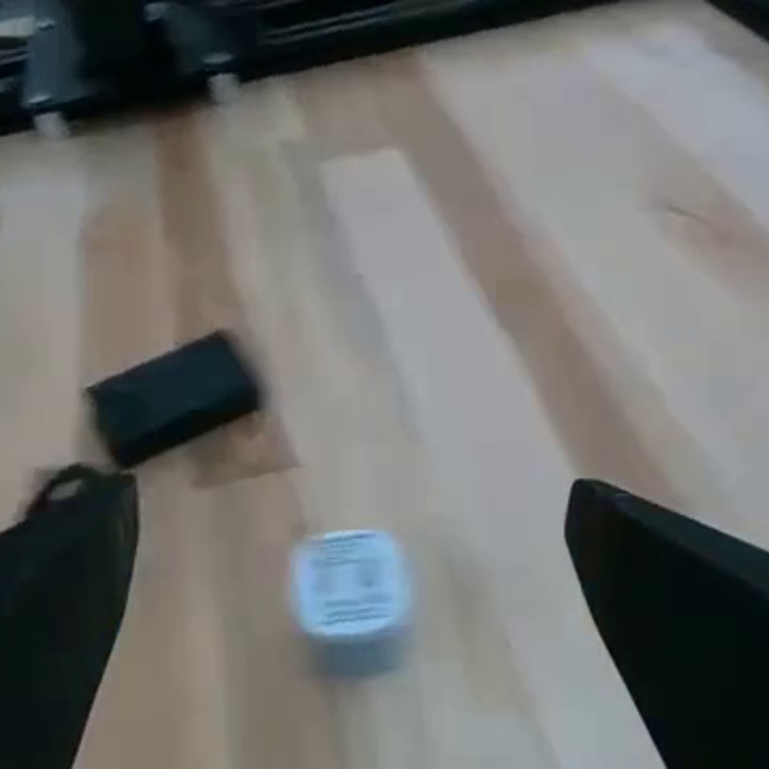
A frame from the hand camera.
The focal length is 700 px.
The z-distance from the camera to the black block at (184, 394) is 0.262 meters.
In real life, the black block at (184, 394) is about 0.060 meters long.
